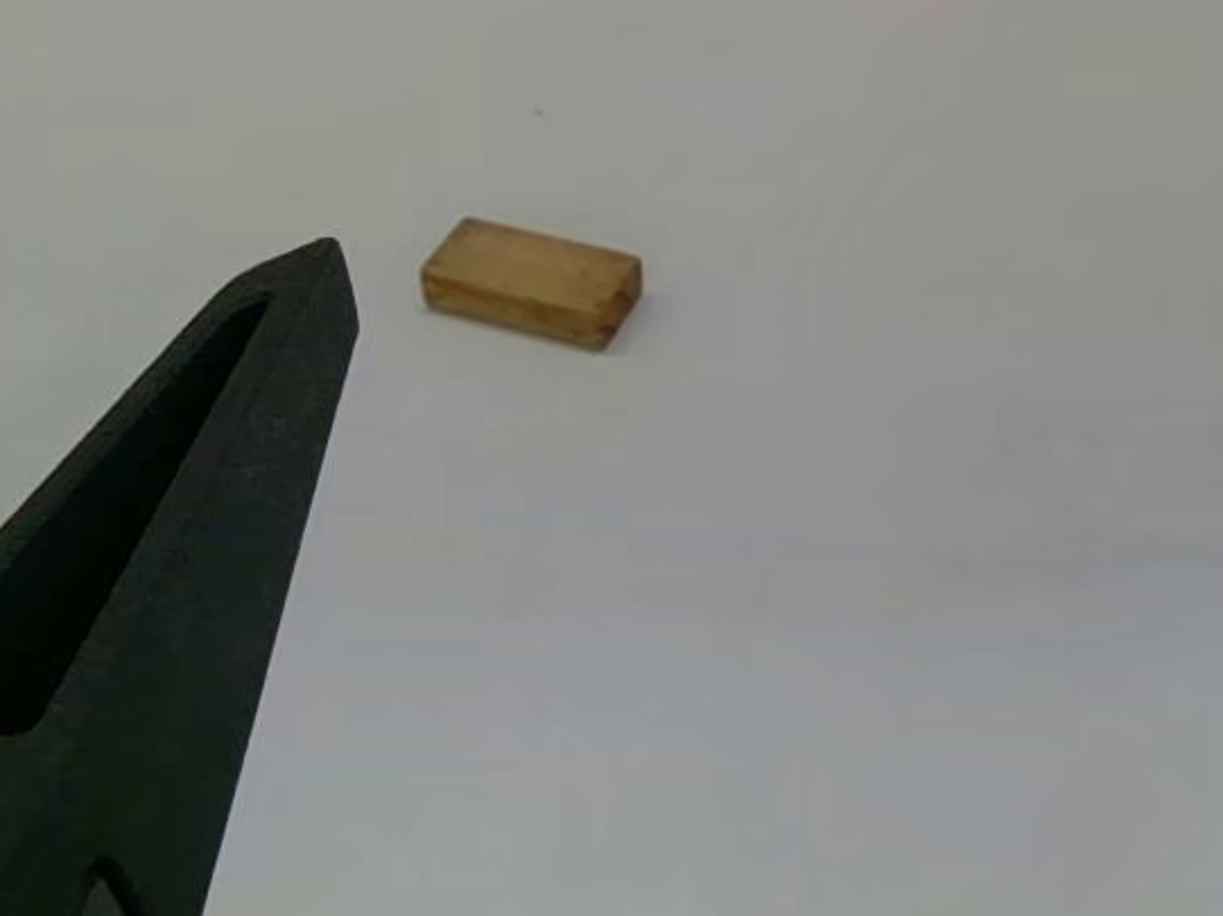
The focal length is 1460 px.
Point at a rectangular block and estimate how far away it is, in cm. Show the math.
Position in the image: (516, 279)
Edges: (430, 257), (632, 307)
Size in pixels = sqrt((632 - 430)^2 + (307 - 257)^2) = 208 px
Real size ≈ 5.9 cm
Depth = focal length * real size / size in pixels = 1460 * 5.9 / 208 = 41.4 cm
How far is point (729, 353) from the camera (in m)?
0.402
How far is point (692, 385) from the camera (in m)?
0.391
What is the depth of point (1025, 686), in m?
0.316
